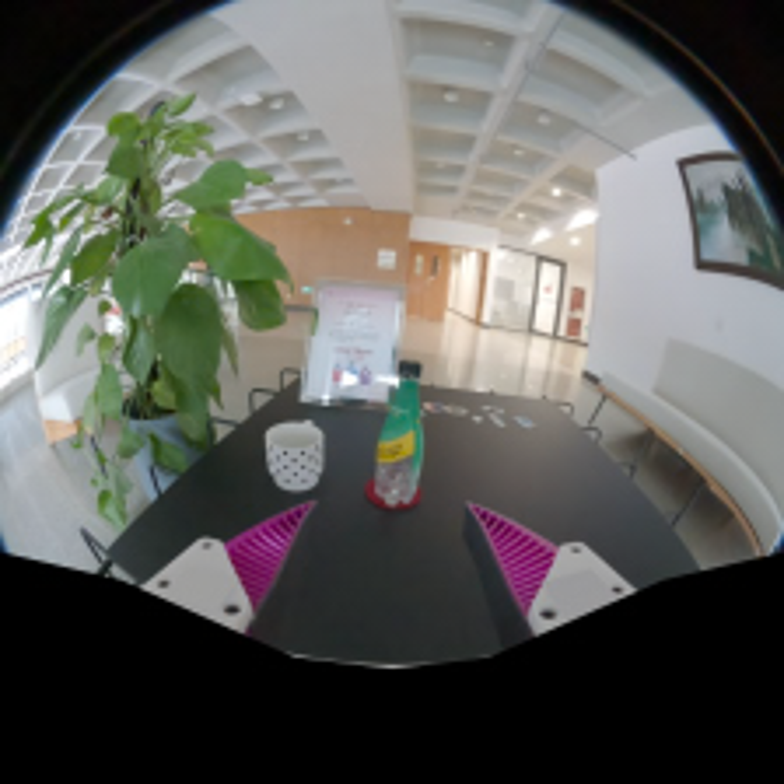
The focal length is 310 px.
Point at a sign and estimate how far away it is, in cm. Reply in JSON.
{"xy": [351, 351], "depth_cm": 77.8}
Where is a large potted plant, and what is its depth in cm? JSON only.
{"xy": [176, 337], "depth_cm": 48.8}
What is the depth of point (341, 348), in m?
0.778
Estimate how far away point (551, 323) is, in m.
6.113
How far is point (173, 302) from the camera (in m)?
0.479
